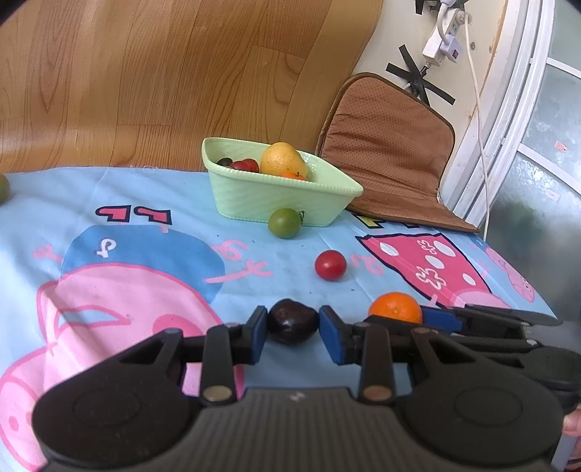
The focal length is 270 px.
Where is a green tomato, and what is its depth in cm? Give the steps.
Position in the image: (284, 222)
Endpoints: (269, 218), (301, 227)
Size in pixels = √((301 - 269)² + (227 - 218)²) = 33 px
True size ≈ 3.1 cm
Depth = focal length · true size / size in pixels = 270 · 3.1 / 33 = 25.4 cm
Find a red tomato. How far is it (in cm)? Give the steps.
Position in the image: (329, 265)
Endpoints: (319, 254), (342, 277)
Size in pixels = √((342 - 319)² + (277 - 254)²) = 33 px
True size ≈ 2.6 cm
Depth = focal length · true size / size in pixels = 270 · 2.6 / 33 = 21.3 cm
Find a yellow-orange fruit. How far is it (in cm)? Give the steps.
Position in the image: (283, 160)
Endpoints: (261, 158), (303, 160)
Size in pixels = √((303 - 261)² + (160 - 158)²) = 42 px
True size ≈ 5.5 cm
Depth = focal length · true size / size in pixels = 270 · 5.5 / 42 = 35.4 cm
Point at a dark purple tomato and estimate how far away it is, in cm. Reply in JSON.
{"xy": [292, 325], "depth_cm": 13.9}
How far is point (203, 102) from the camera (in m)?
0.334
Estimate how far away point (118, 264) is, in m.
0.161
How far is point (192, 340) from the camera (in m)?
0.093
